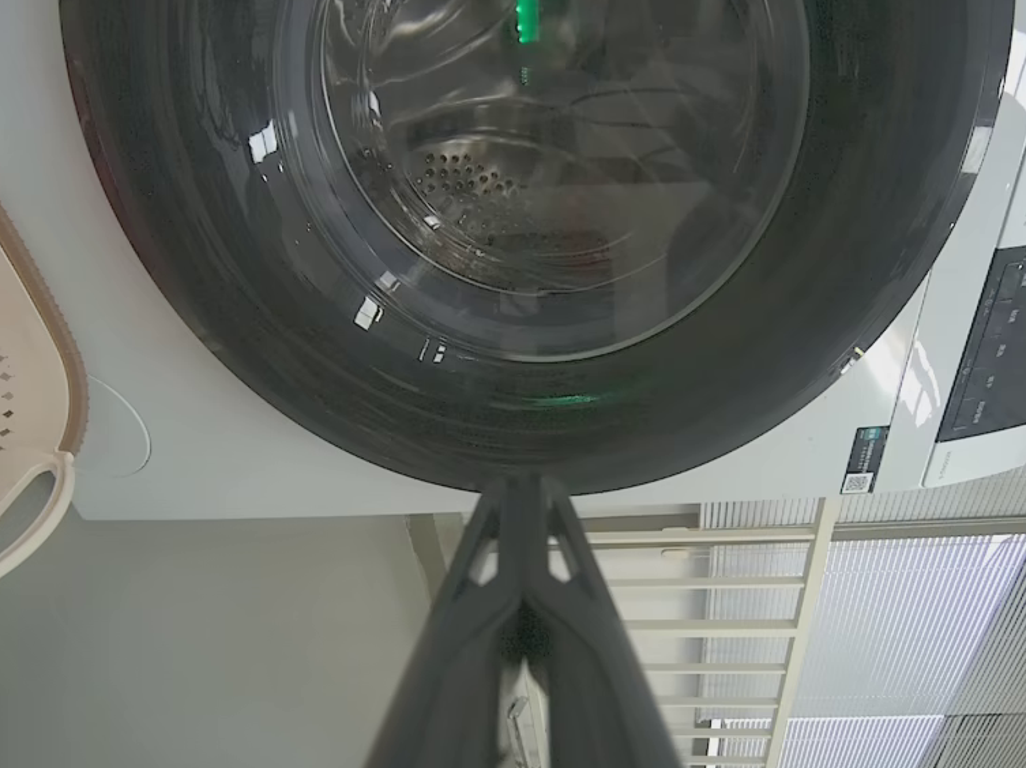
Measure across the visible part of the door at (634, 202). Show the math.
True size ≈ 46.1 cm
Endpoints: (111, 202), (962, 202)
Size in pixels = 962 - 111 = 851 px
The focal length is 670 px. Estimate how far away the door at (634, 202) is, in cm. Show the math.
Distance from the camera = focal length · true size / size in pixels = 670 · 46.1 / 851 = 36.3 cm
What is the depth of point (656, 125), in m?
0.40
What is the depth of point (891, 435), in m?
0.48
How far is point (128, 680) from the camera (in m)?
0.65
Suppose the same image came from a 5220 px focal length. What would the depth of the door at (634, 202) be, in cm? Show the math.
Distance from the camera = focal length · true size / size in pixels = 5220 · 46.1 / 851 = 282.8 cm
